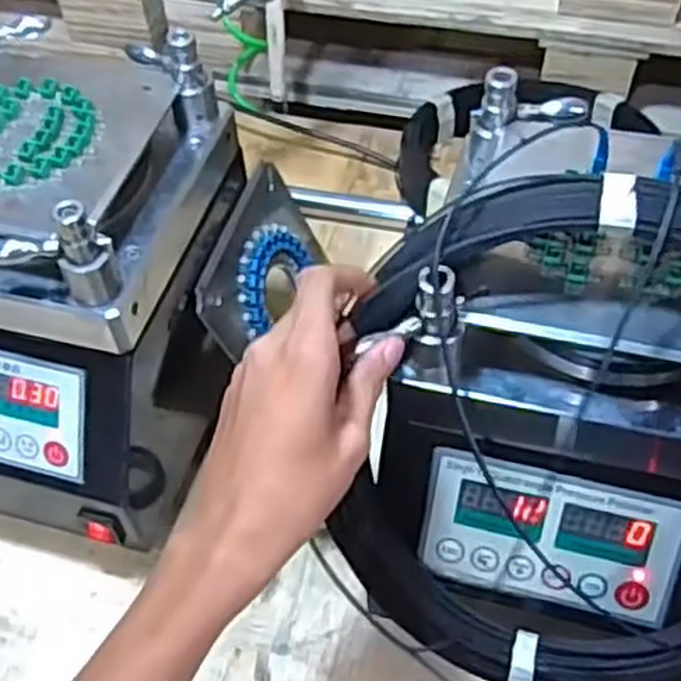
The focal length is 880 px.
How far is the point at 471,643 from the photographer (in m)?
0.517

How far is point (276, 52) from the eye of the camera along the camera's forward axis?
994 millimetres

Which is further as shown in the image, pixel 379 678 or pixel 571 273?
pixel 379 678

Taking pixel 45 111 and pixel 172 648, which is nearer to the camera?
pixel 172 648

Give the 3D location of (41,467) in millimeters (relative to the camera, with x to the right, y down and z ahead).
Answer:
(-215, 92, 622)

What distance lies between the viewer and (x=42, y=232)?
0.544 metres

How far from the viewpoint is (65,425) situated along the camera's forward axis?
608 millimetres

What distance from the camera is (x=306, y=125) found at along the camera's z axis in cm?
100.4

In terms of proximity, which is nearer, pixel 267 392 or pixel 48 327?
pixel 267 392

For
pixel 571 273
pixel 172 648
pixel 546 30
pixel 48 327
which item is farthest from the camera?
pixel 546 30

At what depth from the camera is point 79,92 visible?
627 mm

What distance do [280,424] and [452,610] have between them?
0.691 feet

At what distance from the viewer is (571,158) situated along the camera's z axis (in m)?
0.539

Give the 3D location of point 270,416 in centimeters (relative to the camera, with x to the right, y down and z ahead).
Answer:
(-3.3, 3.5, 40.5)

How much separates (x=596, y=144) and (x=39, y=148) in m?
0.352

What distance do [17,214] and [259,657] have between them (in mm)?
357

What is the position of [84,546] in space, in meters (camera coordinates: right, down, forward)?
(-0.213, 0.171, 0.717)

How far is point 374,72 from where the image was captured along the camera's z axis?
3.736 ft

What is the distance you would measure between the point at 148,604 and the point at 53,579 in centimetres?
34.0

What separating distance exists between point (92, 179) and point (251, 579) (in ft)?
0.988

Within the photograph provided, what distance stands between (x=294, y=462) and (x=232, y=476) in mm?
31

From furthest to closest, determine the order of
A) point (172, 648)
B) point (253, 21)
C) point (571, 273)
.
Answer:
point (253, 21) > point (571, 273) > point (172, 648)

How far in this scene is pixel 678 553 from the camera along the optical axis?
515 mm
